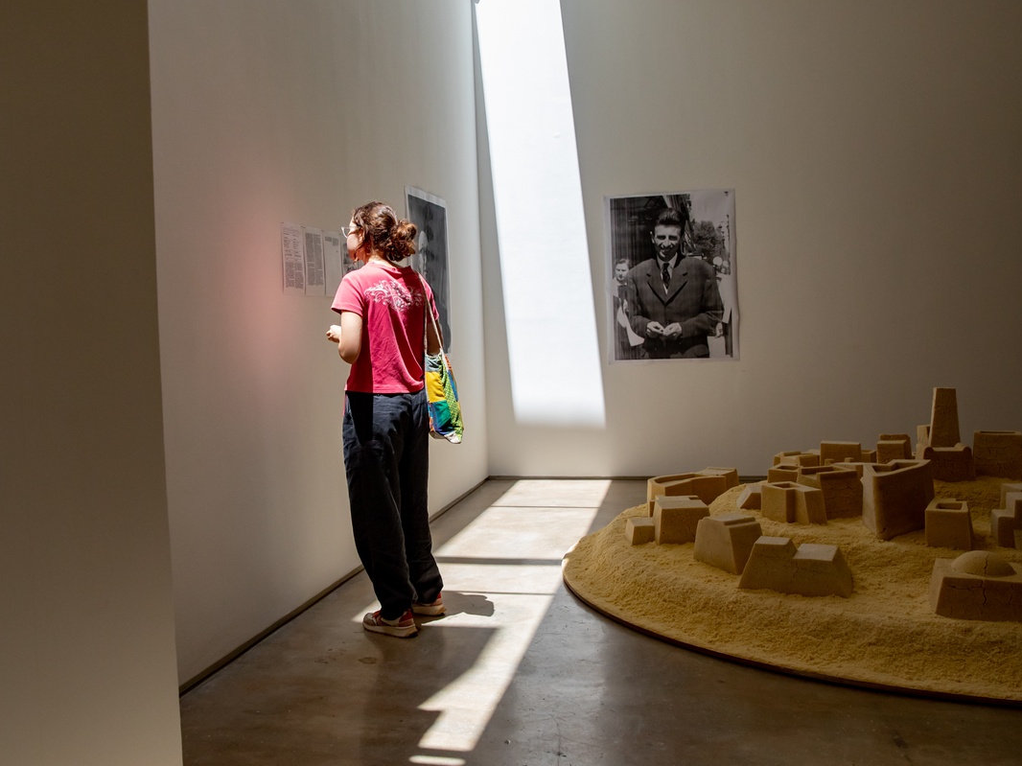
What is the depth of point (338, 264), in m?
5.477
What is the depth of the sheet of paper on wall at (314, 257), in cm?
520.7
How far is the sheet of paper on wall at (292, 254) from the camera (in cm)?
494.5
